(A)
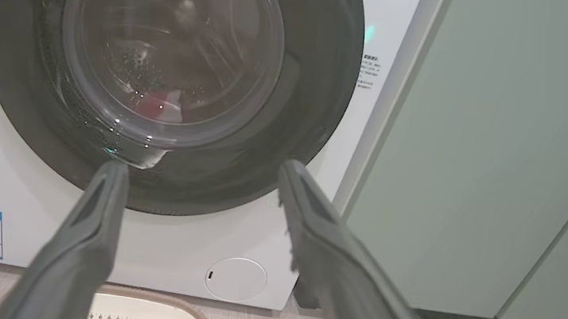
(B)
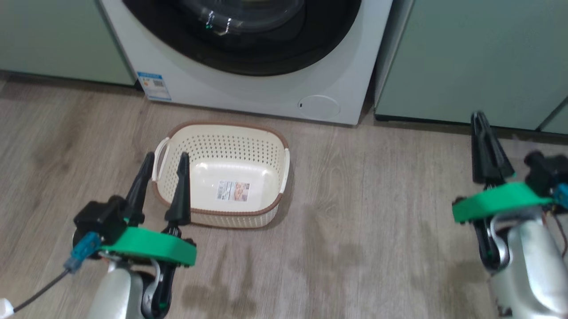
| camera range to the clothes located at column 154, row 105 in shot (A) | 57.1 cm. |
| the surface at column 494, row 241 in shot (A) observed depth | 79.9 cm. |
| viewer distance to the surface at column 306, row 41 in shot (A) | 51.0 cm. |
